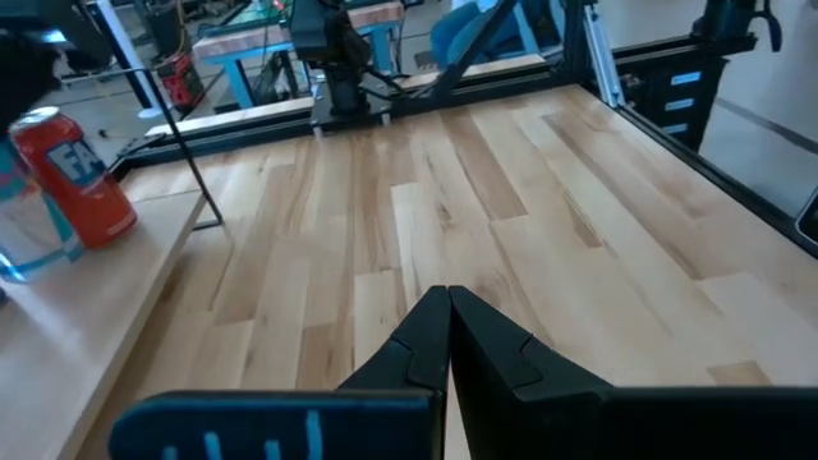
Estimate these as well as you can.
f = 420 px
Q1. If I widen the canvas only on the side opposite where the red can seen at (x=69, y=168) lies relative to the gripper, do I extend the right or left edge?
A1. Right

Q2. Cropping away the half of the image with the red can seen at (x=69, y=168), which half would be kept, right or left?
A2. Right

